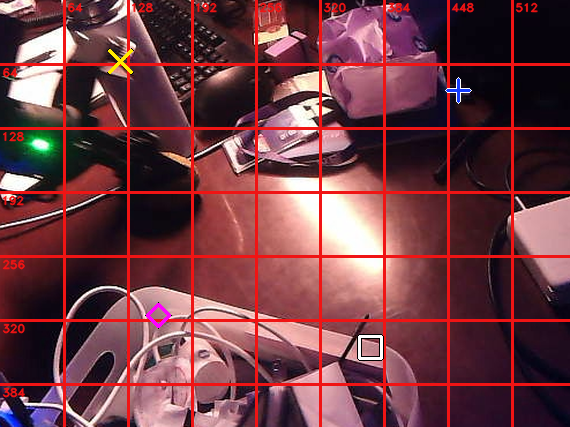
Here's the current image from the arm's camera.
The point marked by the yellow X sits four hundred fifty-two millimetres from the camera.
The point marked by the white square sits three hundred twenty-one millimetres from the camera.
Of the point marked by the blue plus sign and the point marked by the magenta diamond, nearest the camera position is the point marked by the magenta diamond.
